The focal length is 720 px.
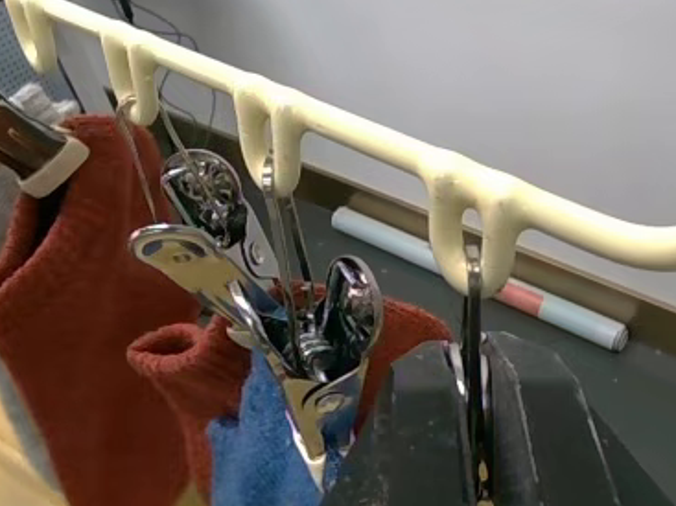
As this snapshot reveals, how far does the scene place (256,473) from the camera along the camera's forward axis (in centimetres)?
16.0

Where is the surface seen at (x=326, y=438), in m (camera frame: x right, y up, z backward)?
(-0.002, -0.038, -0.147)

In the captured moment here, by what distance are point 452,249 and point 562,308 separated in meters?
1.249

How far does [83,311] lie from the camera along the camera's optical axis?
236mm

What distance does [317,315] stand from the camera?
0.139 meters

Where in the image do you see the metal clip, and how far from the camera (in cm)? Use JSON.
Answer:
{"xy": [470, 304], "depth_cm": 9.4}

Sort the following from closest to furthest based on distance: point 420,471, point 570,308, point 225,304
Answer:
1. point 420,471
2. point 225,304
3. point 570,308

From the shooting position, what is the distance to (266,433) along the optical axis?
0.155 m

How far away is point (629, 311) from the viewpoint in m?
1.230

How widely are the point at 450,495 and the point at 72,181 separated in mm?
186

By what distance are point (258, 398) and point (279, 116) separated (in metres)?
0.062

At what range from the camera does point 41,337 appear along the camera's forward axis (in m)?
0.231

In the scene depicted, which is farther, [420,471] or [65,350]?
[65,350]

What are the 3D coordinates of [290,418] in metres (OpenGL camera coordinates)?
(-0.010, -0.034, -0.148)

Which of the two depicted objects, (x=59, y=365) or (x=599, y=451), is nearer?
(x=599, y=451)

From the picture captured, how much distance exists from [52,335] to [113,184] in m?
0.052

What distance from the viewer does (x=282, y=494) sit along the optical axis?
6.16 inches

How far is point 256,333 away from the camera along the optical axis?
144 millimetres
